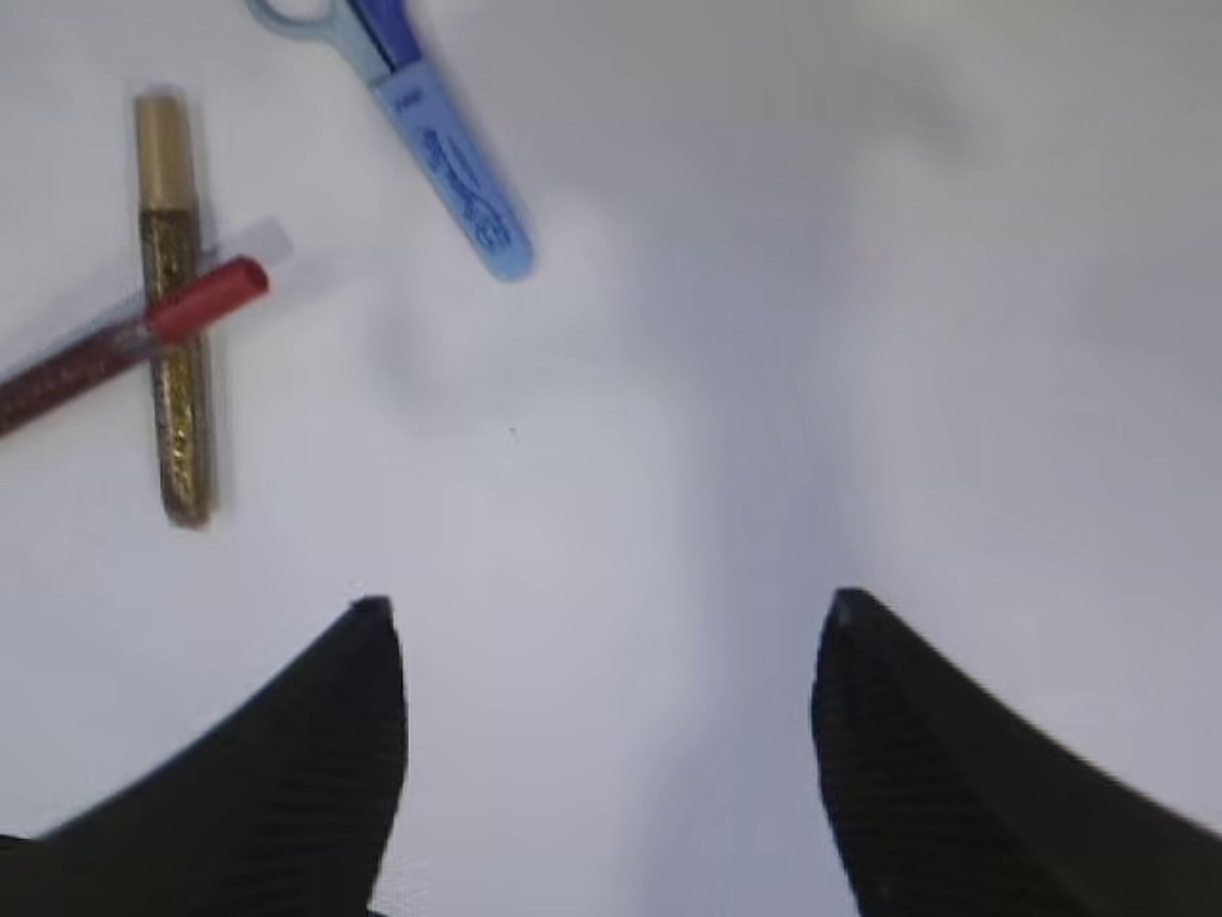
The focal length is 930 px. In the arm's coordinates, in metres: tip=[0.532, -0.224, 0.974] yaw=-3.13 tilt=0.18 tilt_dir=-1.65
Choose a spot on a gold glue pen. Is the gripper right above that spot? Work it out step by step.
Gold glue pen: at (163, 134)
Going straight down, the gripper lands at: (585, 362)
Gap right in the image ≈ -0.119 m
Gap up in the image ≈ 0.067 m
Image right, in the arm's axes = (cos(yaw), sin(yaw)) = (cos(-3.13), sin(-3.13)) = (-1.000, -0.012)
Image up, in the arm's axes = (-sin(yaw), cos(yaw)) = (0.012, -1.000)
Move = gap right × image right + gap up × image up = -0.119 × (-1.000, -0.012) + 0.067 × (0.012, -1.000) = (0.120, -0.066) m
Target = tip + move = (0.532, -0.224) + (0.120, -0.066) = (0.652, -0.290) m
Distance to move = √(0.120² + (-0.066)²) = 0.137 m
Lined up (within 0.02 m)? 0.137 ≥ 0.02, so no
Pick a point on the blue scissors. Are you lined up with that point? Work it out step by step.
Blue scissors: at (371, 33)
Going straight down, the gripper lands at: (585, 362)
Gap right in the image ≈ -0.060 m
Gap up in the image ≈ 0.096 m
Image right, in the arm's axes = (cos(yaw), sin(yaw)) = (cos(-3.13), sin(-3.13)) = (-1.000, -0.012)
Image up, in the arm's axes = (-sin(yaw), cos(yaw)) = (0.012, -1.000)
Move = gap right × image right + gap up × image up = -0.060 × (-1.000, -0.012) + 0.096 × (0.012, -1.000) = (0.061, -0.095) m
Target = tip + move = (0.532, -0.224) + (0.061, -0.095) = (0.593, -0.319) m
Distance to move = √(0.061² + (-0.095)²) = 0.113 m
Lined up (within 0.02 m)? 0.113 ≥ 0.02, so no
